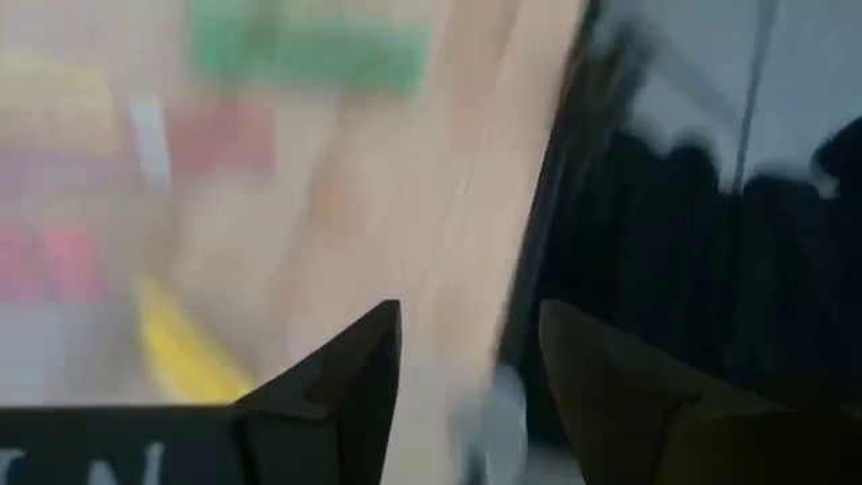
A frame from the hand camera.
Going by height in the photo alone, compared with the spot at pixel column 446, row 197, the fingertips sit lower.
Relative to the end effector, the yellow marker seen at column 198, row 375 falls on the left.
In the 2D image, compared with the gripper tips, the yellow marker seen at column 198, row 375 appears lower.
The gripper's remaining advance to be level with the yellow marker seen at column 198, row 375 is 7.9 centimetres.
